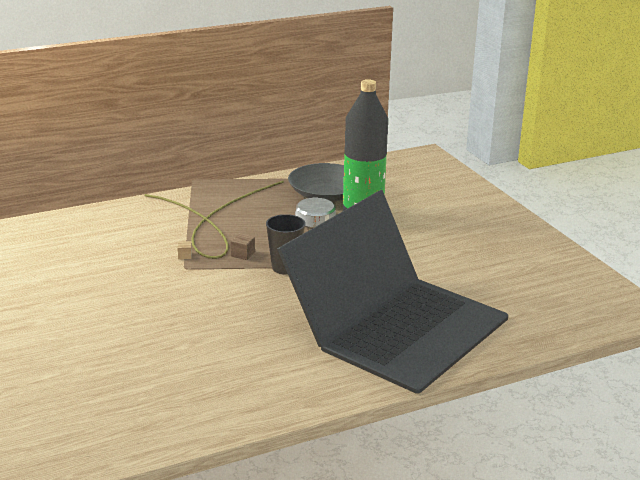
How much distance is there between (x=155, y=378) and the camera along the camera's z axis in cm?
177.6

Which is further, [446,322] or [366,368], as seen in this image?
[446,322]

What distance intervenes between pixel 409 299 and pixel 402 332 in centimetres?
11.5

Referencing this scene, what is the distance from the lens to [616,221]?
4.038m

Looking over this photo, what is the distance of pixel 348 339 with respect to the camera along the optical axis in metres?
1.869

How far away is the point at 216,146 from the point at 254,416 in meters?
1.170

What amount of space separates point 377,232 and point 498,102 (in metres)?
2.484

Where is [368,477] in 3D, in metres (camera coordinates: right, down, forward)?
(0.124, 0.605, 2.729)

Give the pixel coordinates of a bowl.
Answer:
(319, 181)

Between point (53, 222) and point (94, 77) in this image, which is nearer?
point (53, 222)

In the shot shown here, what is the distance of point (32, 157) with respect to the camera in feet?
8.297

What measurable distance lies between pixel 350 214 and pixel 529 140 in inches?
102.12

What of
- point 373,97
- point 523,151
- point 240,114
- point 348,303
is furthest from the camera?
point 523,151

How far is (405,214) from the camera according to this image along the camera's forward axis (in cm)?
233.1

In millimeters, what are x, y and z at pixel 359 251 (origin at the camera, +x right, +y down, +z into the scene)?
(72, 21, 1960)

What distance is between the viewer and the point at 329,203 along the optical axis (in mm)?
2288

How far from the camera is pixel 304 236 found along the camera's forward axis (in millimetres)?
1870

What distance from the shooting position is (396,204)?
237.4 centimetres
